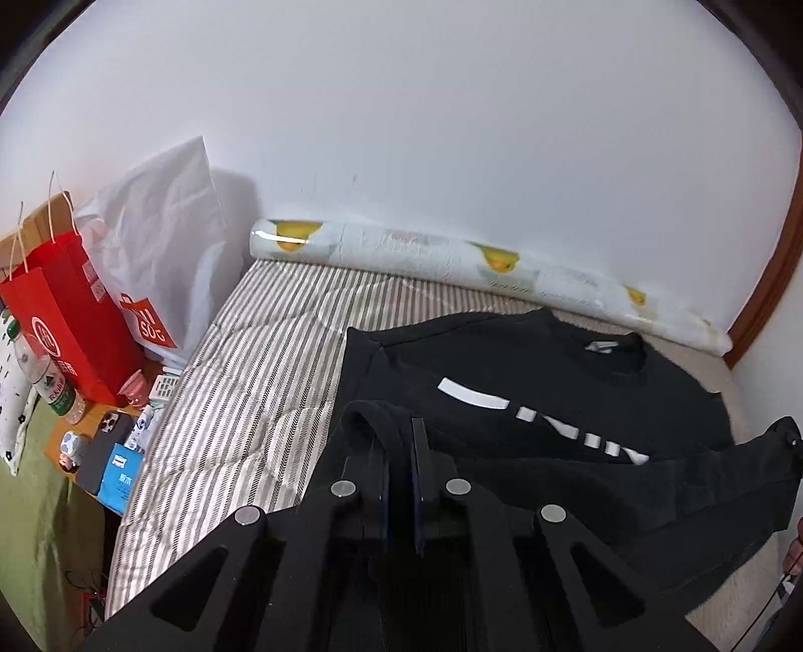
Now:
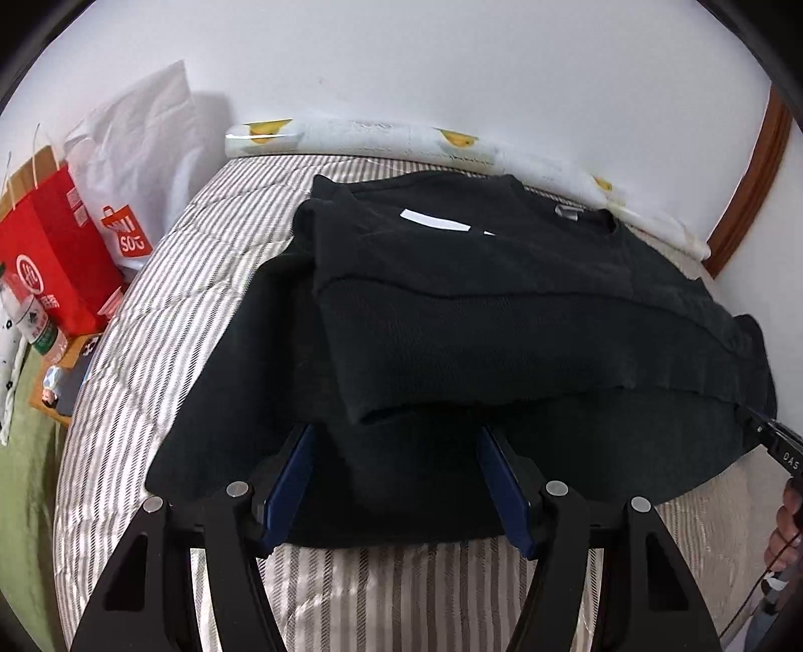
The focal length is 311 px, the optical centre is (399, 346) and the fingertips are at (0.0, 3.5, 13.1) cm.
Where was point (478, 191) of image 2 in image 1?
[515, 338]
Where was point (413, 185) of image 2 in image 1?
[450, 332]
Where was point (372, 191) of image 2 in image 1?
[408, 343]
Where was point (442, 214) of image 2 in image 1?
[479, 382]
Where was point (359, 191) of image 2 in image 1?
[394, 344]
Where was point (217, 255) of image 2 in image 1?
[248, 414]
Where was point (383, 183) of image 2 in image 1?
[419, 330]
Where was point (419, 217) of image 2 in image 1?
[457, 390]
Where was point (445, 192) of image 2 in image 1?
[483, 342]
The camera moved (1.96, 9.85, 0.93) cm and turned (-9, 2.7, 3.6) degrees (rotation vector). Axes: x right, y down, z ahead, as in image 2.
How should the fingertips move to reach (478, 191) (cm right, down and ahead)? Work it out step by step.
Same point in image 1: (515, 338)
Lens distortion: too large to triangulate
Depth by eye: about 28.1 cm
Right of the camera: about 8.0 cm
Down from the camera: about -15.8 cm
Offset = (right, down, depth) - fingertips = (8.0, -15.8, 28.1) - (0.0, 3.5, 13.1) = (8.0, -19.3, 15.0) cm
Between the fingers? no
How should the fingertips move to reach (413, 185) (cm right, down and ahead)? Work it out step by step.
Same point in image 1: (450, 332)
Lens distortion: too large to triangulate
Depth by eye: about 27.3 cm
Right of the camera: about 1.3 cm
Down from the camera: about -15.7 cm
Offset = (right, down, depth) - fingertips = (1.3, -15.7, 27.3) - (0.0, 3.5, 13.1) = (1.3, -19.2, 14.2) cm
Between the fingers? no
